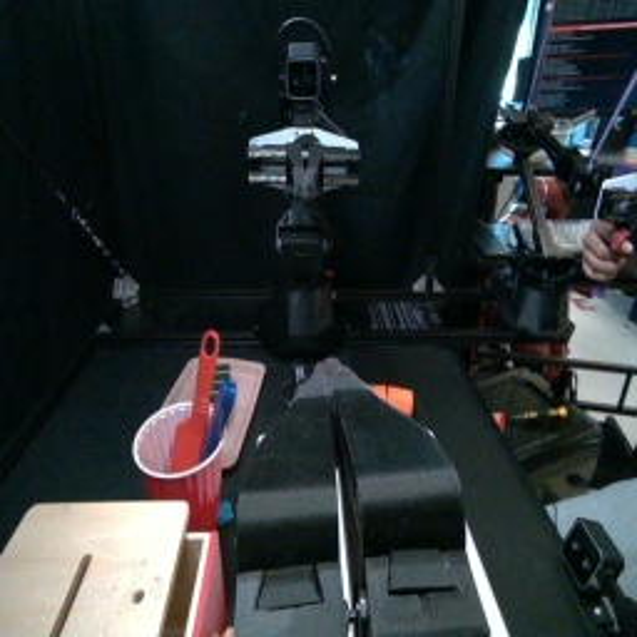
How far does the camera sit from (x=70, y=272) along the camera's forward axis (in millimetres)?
679

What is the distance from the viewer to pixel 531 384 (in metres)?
0.99

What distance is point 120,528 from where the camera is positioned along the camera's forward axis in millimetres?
300

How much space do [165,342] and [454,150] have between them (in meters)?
0.67

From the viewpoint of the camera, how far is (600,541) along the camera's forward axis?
0.37 meters

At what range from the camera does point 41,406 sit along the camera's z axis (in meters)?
0.57

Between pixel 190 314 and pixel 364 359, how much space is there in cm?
38.1

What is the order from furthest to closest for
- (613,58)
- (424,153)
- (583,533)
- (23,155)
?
1. (613,58)
2. (424,153)
3. (23,155)
4. (583,533)

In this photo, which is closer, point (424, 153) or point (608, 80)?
point (424, 153)

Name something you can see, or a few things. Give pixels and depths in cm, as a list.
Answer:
- cup [182, 488]: 34.9 cm

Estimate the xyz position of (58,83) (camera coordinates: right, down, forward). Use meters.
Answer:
(-0.442, -0.299, 0.641)

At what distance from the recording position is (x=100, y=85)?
2.402ft

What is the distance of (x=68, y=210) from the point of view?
0.67m

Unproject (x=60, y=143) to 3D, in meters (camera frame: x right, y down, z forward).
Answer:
(-0.444, -0.227, 0.649)

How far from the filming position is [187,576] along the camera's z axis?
30.6 cm

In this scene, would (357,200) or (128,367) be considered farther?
(357,200)

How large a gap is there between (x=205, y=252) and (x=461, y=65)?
62.1 centimetres

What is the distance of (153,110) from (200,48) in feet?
0.44
